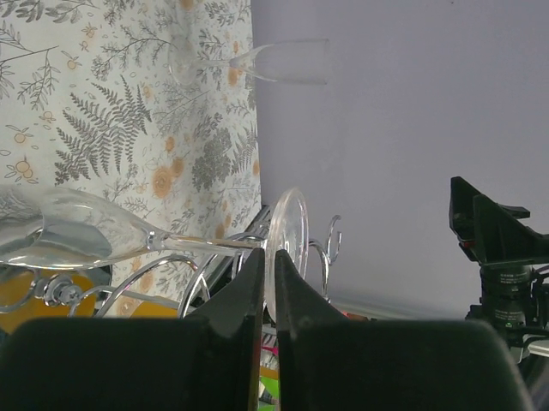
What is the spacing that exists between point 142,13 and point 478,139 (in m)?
0.667

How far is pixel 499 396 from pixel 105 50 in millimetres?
421

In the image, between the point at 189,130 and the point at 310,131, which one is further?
the point at 310,131

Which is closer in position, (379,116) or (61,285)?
(61,285)

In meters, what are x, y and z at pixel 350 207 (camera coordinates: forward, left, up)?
(0.869, -0.192, 0.006)

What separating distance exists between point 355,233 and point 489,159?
0.354 m

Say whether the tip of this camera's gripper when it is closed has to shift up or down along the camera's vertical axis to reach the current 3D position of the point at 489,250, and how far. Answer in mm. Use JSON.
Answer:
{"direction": "down", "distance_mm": 30}

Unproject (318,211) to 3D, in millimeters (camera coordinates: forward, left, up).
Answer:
(905, -114, -5)

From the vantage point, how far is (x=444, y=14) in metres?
0.623

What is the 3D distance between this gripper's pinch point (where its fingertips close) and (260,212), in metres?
0.754

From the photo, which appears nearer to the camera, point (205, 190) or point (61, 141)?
point (61, 141)

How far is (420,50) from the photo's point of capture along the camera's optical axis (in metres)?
0.661

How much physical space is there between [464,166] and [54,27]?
2.488 feet

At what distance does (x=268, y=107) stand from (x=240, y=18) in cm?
21.9

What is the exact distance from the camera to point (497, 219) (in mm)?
385

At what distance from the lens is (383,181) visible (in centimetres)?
80.9

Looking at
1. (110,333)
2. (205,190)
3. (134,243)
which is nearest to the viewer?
(110,333)

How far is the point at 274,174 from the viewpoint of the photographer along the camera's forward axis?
89.2cm

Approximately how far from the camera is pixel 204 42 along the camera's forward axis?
0.526 meters

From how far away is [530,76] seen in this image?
0.622 metres

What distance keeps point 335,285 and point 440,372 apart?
3.306 feet

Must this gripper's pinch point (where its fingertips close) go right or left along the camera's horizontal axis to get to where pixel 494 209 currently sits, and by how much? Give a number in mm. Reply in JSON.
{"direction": "right", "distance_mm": 256}

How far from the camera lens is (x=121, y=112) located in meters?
0.382

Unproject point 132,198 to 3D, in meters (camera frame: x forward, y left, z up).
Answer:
(0.418, 0.181, 0.015)

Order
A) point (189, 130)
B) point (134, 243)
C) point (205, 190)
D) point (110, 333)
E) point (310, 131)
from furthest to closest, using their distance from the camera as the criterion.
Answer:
point (310, 131) > point (205, 190) > point (189, 130) > point (134, 243) > point (110, 333)

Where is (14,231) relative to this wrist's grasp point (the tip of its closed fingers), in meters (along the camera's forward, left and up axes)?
(0.105, 0.199, 0.002)

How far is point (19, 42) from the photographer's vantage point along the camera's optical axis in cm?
26.9
